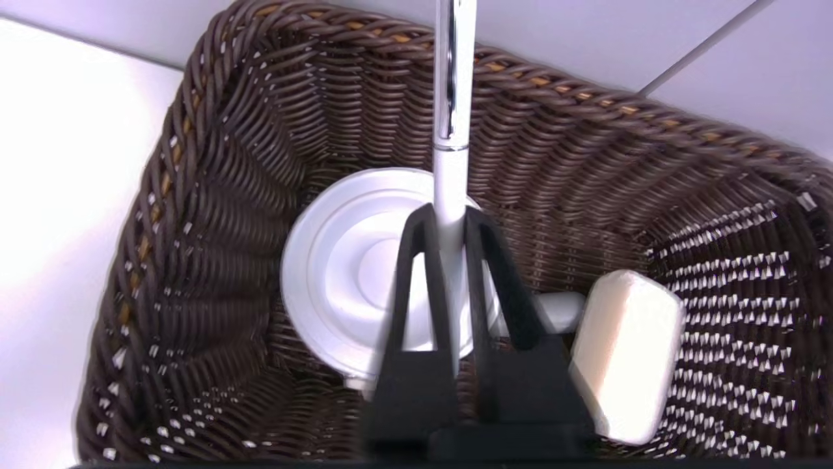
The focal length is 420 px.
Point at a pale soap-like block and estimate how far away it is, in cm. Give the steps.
Pixel: (626, 347)
Edge pixels: (603, 435), (644, 277)
Apparent size = sqrt((644 - 603)^2 + (435 - 277)^2) = 163 px
Real size: about 8.5 cm
Depth = focal length * real size / apparent size = 420 * 8.5 / 163 = 21.9 cm
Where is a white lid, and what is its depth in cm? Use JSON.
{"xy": [342, 243], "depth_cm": 22.2}
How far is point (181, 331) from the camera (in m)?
0.166
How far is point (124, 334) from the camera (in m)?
0.142
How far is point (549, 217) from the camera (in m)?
0.278
